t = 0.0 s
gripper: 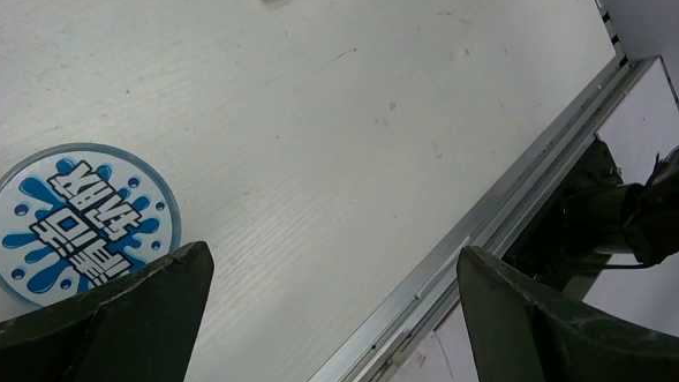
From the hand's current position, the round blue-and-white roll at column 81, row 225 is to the left.
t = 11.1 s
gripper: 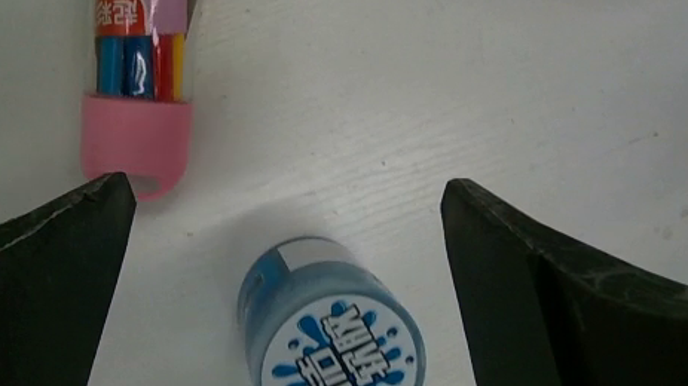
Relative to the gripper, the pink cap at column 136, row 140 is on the left.
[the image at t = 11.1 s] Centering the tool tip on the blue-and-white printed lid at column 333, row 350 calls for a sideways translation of 0.016 m to the right.
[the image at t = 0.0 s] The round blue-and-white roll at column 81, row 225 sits 0.161 m from the camera.
